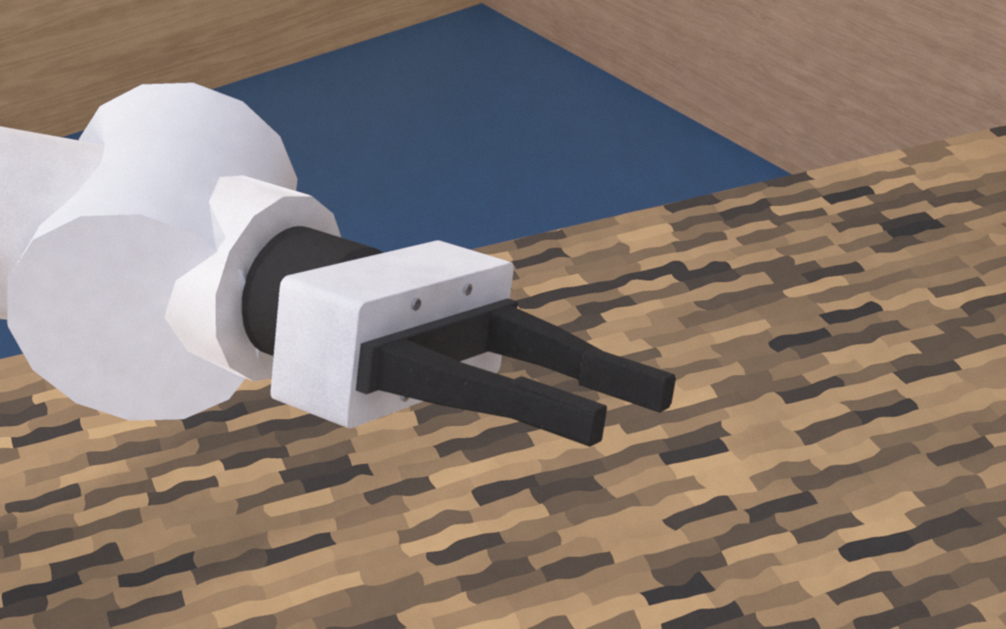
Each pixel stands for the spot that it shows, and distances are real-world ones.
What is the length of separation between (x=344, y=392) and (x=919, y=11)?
215.0 cm

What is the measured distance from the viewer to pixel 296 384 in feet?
1.850

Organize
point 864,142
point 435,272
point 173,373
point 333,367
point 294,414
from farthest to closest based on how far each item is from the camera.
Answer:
point 864,142
point 294,414
point 173,373
point 435,272
point 333,367

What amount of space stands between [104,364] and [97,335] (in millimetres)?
15

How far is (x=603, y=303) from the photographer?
1.019 m

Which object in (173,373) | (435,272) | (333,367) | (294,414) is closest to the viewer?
(333,367)

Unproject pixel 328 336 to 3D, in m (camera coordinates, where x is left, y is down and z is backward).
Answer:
(0.063, 0.008, -0.551)

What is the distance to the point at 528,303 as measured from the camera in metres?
1.022

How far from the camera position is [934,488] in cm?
85.8

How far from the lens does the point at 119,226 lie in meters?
0.591

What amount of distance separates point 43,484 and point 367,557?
0.677 feet

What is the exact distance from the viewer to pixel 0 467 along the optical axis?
35.52 inches

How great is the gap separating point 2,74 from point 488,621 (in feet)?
8.225

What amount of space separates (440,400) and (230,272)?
113mm

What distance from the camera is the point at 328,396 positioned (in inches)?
21.91

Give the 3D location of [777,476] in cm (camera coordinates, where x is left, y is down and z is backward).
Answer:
(-15.8, 9.3, -87.1)

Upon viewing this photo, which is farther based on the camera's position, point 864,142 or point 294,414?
point 864,142

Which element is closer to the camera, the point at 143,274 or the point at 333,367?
the point at 333,367

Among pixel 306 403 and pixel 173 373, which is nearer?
pixel 306 403

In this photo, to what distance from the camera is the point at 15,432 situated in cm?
92.8

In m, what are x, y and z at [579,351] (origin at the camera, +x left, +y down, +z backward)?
(-0.029, 0.014, -0.582)

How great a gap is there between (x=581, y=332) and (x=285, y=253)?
0.418 metres

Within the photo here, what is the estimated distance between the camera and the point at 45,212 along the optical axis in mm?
605
